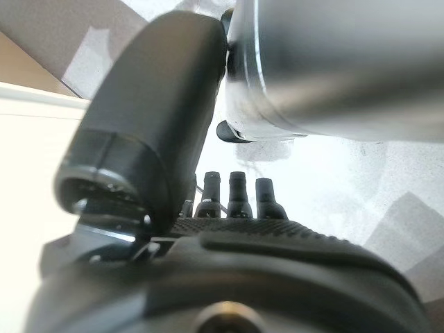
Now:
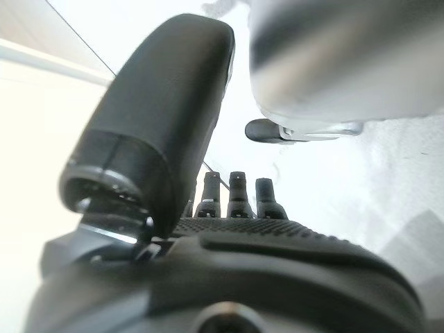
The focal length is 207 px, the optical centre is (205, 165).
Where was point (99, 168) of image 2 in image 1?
moved
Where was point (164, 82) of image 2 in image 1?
moved
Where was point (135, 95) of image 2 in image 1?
moved
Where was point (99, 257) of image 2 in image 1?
on the gripper
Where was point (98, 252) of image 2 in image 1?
on the gripper
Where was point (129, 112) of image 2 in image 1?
moved
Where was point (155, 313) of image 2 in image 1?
on the gripper
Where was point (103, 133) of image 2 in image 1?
on the gripper
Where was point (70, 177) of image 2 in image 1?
on the gripper
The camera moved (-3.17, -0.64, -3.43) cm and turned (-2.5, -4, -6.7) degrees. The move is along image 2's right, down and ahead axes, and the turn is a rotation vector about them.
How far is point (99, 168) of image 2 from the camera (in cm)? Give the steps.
In image 1: it moved, so can't triangulate
Estimated depth ≈ 4.9 cm
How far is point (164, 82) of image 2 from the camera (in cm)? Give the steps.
In image 1: it moved, so can't triangulate
Estimated depth ≈ 6.2 cm
